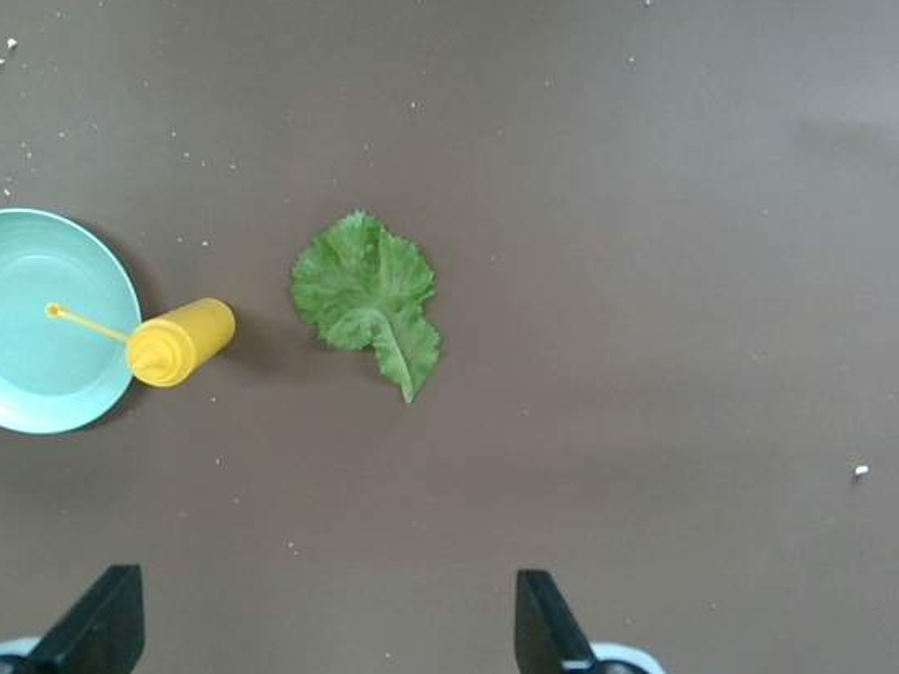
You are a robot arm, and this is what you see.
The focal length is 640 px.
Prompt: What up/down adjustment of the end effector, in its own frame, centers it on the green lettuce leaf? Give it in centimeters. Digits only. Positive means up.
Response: +7.7

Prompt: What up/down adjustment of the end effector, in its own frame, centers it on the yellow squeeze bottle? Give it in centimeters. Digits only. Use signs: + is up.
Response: +3.7

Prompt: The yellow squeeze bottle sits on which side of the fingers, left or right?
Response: left

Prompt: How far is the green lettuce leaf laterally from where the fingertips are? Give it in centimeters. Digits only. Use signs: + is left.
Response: -0.3

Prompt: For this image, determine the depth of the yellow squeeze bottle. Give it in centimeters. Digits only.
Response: 42.9

